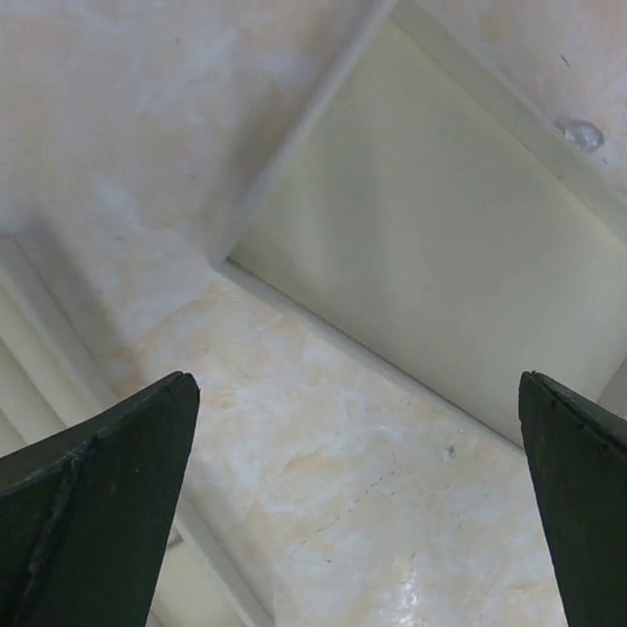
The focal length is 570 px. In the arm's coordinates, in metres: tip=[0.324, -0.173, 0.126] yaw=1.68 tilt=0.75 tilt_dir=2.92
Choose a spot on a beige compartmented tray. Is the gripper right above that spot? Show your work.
Beige compartmented tray: pixel (433, 227)
Where the gripper would land: (288, 321)
Error right in the picture: about 0.072 m
Error up in the picture: about 0.039 m
Picture right, in the arm's axes = (cos(yaw), sin(yaw)) = (cos(1.68), sin(1.68)) = (-0.109, 0.994)
Picture up, in the arm's axes = (-sin(yaw), cos(yaw)) = (-0.994, -0.109)
Move = error right * picture right + error up * picture up = 0.072 * (-0.109, 0.994) + 0.039 * (-0.994, -0.109) = (-0.047, 0.067) m
New position = tip + move = (0.324, -0.173) + (-0.047, 0.067) = (0.277, -0.106) m
Length of the move = sqrt((-0.047)^2 + 0.067^2) = 0.082 m
Lined up (within 0.02 m)? 0.082 >= 0.02, so no
